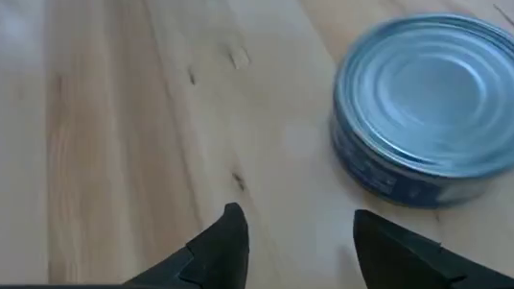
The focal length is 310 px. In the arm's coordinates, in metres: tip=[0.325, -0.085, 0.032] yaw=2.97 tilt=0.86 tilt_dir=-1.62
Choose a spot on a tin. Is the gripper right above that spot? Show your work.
Tin: pixel (443, 106)
Going straight down, the gripper lands at: (308, 242)
Error right in the image ~ 0.053 m
Error up in the image ~ 0.040 m
Image right, in the arm's axes = (cos(yaw), sin(yaw)) = (cos(2.97), sin(2.97)) = (-0.985, 0.171)
Image up, in the arm's axes = (-sin(yaw), cos(yaw)) = (-0.171, -0.985)
Move = error right * image right + error up * image up = 0.053 * (-0.985, 0.171) + 0.040 * (-0.171, -0.985) = (-0.059, -0.030) m
New position = tip + move = (0.325, -0.085) + (-0.059, -0.030) = (0.266, -0.115) m
Length of the move = sqrt((-0.059)**2 + (-0.030)**2) = 0.066 m
Lined up (within 0.02 m)? 0.066 >= 0.02, so no
